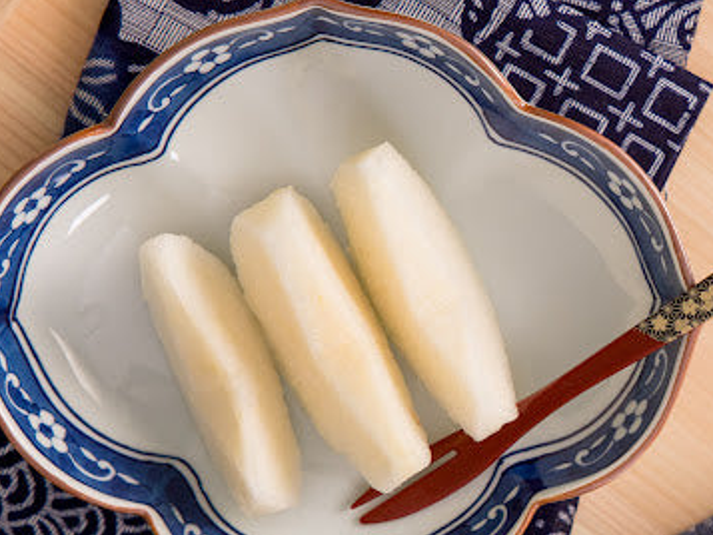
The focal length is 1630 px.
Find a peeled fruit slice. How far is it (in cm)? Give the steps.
Location: (326, 336)
Endpoints: (258, 204), (402, 480)
Apparent size = sqrt((402 - 258)^2 + (480 - 204)^2) = 311 px
Real size ≈ 7.4 cm
Depth = focal length * real size / apparent size = 1630 * 7.4 / 311 = 38.8 cm
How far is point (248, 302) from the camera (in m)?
0.40
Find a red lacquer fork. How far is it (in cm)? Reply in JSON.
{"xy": [596, 370], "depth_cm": 39.2}
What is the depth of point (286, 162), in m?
0.41
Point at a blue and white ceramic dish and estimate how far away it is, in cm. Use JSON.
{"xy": [220, 166], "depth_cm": 40.6}
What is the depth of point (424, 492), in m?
0.41
